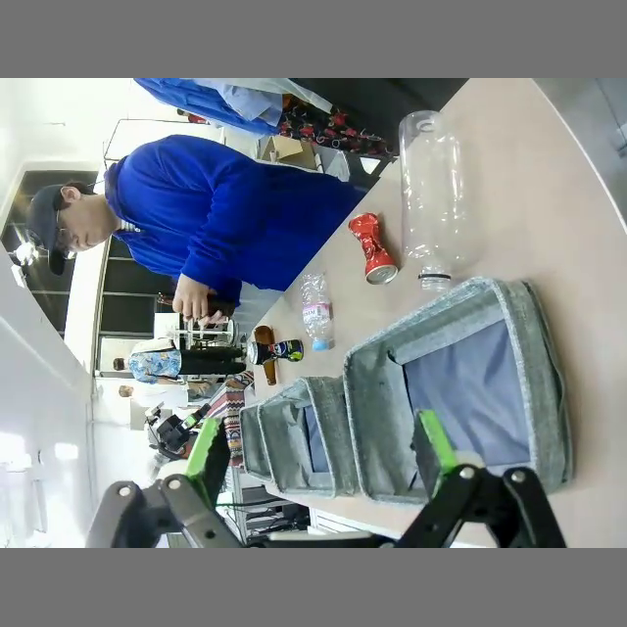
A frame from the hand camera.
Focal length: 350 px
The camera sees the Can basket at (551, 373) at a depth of 27 centimetres.
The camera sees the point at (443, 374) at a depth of 44 centimetres.
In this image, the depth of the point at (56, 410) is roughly 335 centimetres.
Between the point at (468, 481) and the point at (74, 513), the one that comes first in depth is the point at (468, 481).
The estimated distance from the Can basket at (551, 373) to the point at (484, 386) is 11 centimetres.
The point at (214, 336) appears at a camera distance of 538 centimetres.
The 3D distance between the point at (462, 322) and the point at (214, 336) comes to 528 centimetres.
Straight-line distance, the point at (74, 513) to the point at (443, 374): 484 centimetres.
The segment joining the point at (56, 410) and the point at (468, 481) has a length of 465 centimetres.
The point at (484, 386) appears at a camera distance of 38 centimetres.
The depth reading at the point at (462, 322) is 40 centimetres.
